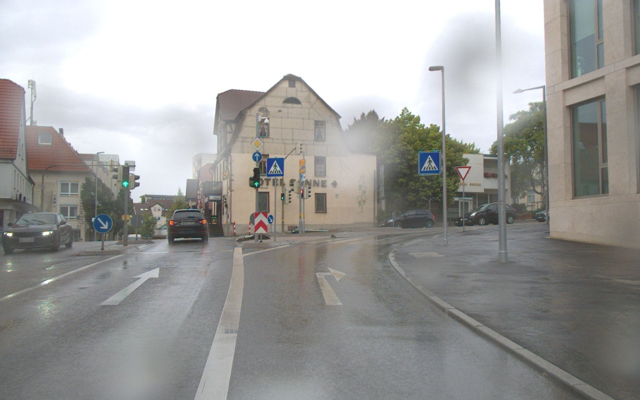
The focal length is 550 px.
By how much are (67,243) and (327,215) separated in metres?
31.9

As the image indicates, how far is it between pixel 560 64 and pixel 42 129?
64206 millimetres

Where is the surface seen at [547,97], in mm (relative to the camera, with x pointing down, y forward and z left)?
(-3634, 20516, -8438)

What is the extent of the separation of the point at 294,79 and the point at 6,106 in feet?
75.0

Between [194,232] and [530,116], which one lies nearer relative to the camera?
[194,232]

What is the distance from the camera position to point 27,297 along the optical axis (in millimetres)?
8779

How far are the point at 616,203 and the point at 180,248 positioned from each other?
1510 cm

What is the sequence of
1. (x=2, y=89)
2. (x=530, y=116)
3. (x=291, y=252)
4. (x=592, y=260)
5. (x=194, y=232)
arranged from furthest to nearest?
(x=530, y=116)
(x=2, y=89)
(x=194, y=232)
(x=291, y=252)
(x=592, y=260)

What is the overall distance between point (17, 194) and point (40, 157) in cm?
2749

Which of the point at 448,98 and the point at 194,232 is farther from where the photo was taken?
the point at 194,232

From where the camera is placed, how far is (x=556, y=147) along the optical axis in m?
20.2

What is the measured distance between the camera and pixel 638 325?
6778 millimetres

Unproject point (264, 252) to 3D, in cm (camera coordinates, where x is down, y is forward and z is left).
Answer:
(159, 1787, 178)

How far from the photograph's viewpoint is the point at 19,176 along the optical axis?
42982 mm

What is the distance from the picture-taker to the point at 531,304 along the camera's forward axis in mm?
8294

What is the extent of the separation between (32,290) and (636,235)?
16280 mm

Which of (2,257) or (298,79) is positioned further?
(298,79)

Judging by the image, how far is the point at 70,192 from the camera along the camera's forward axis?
225 feet

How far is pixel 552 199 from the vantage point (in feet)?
66.6

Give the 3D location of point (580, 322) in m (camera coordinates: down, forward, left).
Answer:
(1.47, 7.02, -3.29)

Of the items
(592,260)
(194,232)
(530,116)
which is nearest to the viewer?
(592,260)

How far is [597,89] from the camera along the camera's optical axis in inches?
727

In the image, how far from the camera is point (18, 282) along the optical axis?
1074 cm
